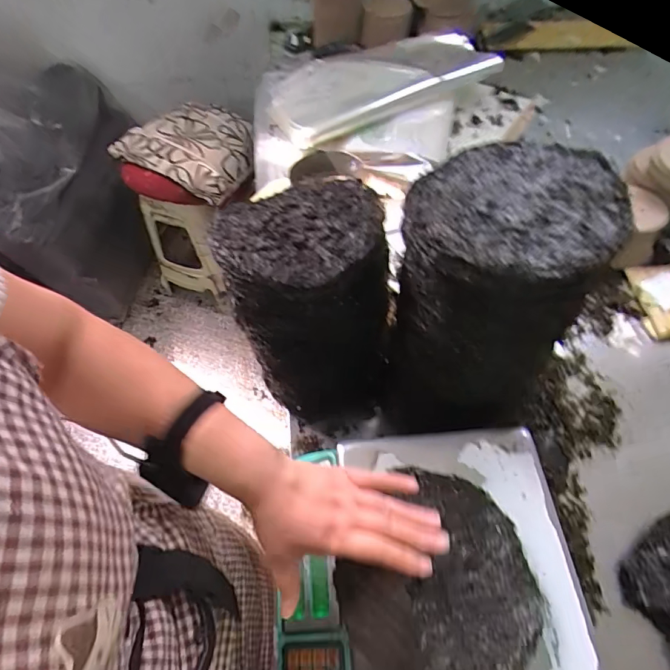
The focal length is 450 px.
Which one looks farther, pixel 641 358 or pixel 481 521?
pixel 641 358

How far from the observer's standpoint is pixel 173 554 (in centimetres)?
36.9

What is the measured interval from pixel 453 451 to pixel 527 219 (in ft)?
0.867

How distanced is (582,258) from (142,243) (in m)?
1.347

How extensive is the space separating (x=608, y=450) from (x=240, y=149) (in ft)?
3.852

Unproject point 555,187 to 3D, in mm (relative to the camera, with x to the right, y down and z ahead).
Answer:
(221, -148, 448)

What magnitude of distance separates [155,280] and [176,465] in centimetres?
136.2

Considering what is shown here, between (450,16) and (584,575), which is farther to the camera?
(450,16)

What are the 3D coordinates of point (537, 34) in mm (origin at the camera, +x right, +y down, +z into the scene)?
(615, -913, 1358)

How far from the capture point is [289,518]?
39.5cm

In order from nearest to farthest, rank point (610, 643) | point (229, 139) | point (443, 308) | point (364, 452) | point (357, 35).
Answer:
point (443, 308), point (364, 452), point (610, 643), point (357, 35), point (229, 139)

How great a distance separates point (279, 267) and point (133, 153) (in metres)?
1.015

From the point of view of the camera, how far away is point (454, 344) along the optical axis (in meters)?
0.490

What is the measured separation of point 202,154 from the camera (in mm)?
1260

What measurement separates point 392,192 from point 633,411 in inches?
25.99

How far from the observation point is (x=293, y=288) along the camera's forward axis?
465mm

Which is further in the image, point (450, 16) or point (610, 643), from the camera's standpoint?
point (450, 16)

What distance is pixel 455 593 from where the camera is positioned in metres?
0.427

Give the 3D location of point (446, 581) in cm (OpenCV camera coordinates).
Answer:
(10.9, 23.9, 43.4)

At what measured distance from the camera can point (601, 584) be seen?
60.7cm

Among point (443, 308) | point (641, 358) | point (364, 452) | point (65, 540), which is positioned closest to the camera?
point (65, 540)

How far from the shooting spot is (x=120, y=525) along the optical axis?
0.242m

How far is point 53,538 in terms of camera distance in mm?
185
